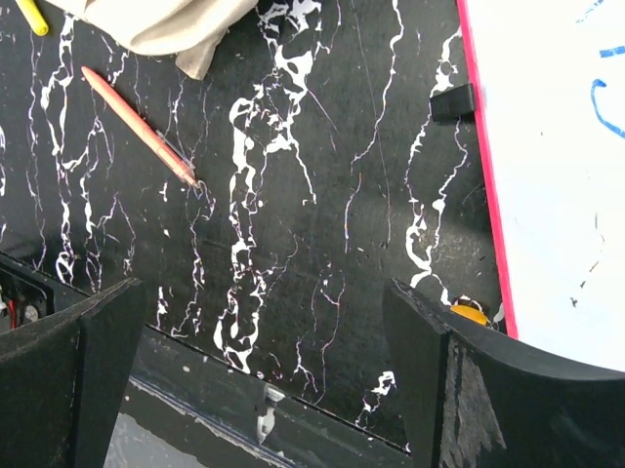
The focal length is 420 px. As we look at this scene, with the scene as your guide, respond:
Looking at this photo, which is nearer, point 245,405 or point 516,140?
point 516,140

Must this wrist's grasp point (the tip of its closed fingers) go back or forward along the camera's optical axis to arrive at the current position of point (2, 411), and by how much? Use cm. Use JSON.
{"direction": "back", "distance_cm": 8.0}

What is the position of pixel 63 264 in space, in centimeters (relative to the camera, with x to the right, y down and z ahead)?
(-25.8, 3.2, 41.9)

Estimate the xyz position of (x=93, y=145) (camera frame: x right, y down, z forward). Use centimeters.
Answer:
(-19.5, -7.9, 36.4)

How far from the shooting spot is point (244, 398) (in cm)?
35.8

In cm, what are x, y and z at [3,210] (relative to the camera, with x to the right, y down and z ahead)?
(-34.3, -2.7, 44.4)

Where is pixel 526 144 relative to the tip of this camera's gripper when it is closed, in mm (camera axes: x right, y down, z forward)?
(111, -58, 42)

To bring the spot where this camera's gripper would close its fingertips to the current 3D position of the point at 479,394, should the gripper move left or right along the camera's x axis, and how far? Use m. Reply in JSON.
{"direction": "right", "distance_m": 0.049}

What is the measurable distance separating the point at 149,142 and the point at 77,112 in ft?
0.32

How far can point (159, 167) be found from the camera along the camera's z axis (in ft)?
1.11

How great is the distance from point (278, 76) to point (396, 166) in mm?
98

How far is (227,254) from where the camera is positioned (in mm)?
329

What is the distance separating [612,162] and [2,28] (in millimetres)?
487

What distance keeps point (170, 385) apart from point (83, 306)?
0.33 meters

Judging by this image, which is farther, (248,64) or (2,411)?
(248,64)

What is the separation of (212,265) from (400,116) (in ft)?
0.60

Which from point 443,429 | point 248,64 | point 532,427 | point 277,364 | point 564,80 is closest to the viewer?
point 532,427

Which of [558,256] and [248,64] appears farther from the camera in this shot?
[248,64]

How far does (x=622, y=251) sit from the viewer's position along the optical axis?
0.526 feet

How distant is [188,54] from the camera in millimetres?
287

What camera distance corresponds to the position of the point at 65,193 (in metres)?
0.39

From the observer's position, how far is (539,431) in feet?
0.20

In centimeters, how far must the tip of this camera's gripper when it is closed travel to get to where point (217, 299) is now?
20.8

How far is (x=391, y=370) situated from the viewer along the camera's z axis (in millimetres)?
294

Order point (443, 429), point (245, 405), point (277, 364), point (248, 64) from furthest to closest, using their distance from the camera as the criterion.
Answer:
point (245, 405), point (277, 364), point (248, 64), point (443, 429)

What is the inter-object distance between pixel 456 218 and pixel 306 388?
0.17 m

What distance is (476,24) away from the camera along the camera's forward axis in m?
0.20
